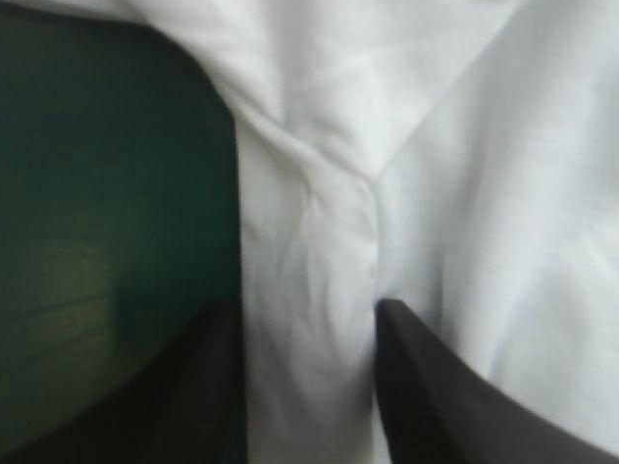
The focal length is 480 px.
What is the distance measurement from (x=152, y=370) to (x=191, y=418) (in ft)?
0.036

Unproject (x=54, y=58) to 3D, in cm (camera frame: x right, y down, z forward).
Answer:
(-5.9, -4.0, 11.1)

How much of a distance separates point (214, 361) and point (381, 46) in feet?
0.231

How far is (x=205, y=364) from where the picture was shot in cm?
9.1

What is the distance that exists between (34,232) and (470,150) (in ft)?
0.350

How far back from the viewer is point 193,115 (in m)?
0.114

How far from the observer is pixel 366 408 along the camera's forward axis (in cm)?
11.4

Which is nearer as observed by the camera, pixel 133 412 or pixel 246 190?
pixel 133 412

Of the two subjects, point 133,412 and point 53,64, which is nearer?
point 133,412

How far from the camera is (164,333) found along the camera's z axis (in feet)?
0.402

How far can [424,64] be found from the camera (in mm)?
100

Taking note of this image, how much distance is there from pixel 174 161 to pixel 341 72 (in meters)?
0.047

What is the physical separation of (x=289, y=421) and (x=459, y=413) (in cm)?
5.2

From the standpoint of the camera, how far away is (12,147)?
11.5cm

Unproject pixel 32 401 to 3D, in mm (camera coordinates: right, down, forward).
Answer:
(-69, 42, 124)

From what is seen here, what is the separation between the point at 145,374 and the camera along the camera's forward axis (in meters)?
0.084

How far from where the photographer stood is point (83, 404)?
12.4 cm

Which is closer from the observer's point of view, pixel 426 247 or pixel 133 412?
pixel 133 412

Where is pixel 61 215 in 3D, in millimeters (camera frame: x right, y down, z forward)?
(-60, -4, 118)

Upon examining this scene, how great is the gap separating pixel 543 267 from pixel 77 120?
0.378 feet

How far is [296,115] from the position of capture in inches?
3.79
